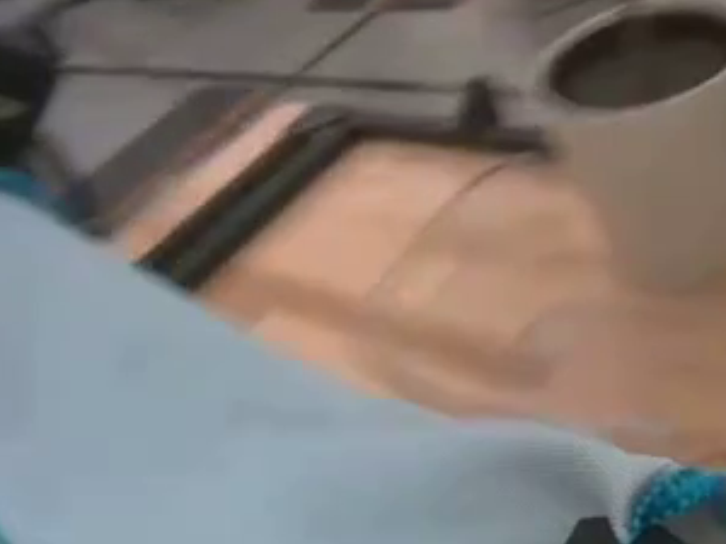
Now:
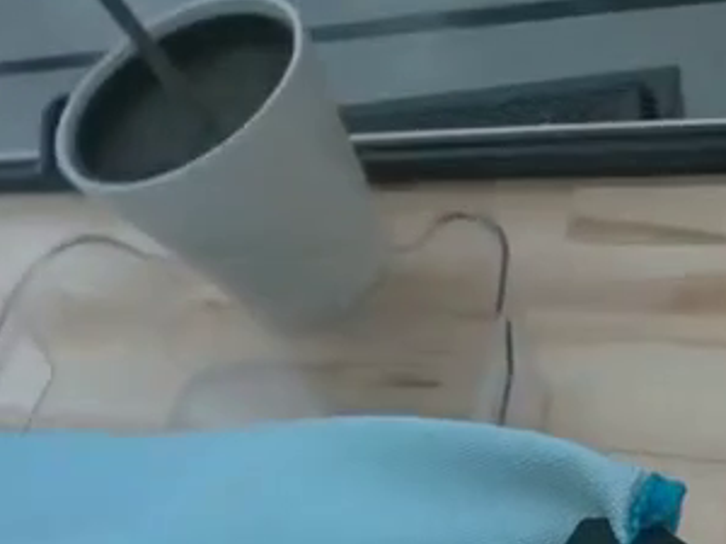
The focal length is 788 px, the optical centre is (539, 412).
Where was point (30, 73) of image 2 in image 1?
[384, 91]
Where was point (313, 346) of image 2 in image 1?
[665, 303]
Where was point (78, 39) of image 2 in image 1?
[431, 71]
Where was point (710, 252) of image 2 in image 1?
out of view
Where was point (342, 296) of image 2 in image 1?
[705, 264]
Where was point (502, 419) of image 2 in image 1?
out of view
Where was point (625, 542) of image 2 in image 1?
on the gripper
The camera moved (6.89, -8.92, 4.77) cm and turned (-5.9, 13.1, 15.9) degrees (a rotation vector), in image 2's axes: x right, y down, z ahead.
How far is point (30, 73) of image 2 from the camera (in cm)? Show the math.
Same point in image 1: (384, 91)
Lens distortion: too large to triangulate
Estimated depth ≈ 259.0 cm
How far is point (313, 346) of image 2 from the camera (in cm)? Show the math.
Same point in image 1: (665, 303)
Lens distortion: small
Without the rotation = (665, 303) rotated by (5.9, -13.1, -15.9) degrees = (440, 214)
Parallax in y = 214 − 346 = -132 px
Pixels from centre = 214 − 412 = -198 px
Depth = (focal length × move down − pixels from centre × move ahead) / parallax = (788 × (-8.92) − (-198) × 4.77) / (-132) = (-7028.96 − (-944.46)) / (-132) = -6084.5 / (-132) = 46.1 cm
